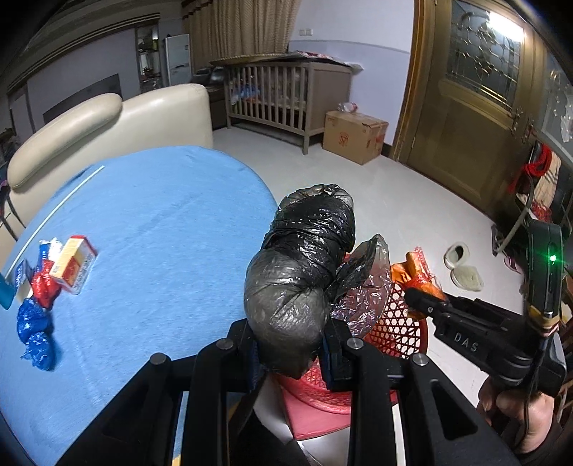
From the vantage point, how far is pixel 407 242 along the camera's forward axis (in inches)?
45.66

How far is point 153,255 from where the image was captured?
0.905ft

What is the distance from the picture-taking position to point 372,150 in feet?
5.779

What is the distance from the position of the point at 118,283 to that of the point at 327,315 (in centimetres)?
29.2

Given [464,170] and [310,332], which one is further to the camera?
[464,170]

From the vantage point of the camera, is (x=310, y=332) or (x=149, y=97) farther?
(x=149, y=97)

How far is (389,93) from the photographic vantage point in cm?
152.0

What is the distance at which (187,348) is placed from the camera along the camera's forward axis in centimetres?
19.5

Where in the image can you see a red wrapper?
(44, 290)

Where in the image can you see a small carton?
(72, 262)

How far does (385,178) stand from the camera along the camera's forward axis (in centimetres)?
164.2

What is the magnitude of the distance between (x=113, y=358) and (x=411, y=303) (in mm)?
328

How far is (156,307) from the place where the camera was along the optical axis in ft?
0.732

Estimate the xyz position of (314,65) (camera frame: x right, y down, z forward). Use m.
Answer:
(0.222, -1.396, 1.267)

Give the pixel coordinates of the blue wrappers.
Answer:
[34,326]

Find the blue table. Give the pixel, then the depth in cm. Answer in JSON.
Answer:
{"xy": [150, 243], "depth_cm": 29.0}

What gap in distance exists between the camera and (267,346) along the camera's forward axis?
0.286ft

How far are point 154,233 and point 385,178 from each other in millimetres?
1786

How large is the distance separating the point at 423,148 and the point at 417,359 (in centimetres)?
222.4

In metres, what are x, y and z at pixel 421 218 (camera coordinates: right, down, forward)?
(0.940, -0.186, 1.318)

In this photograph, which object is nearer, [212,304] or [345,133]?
[212,304]
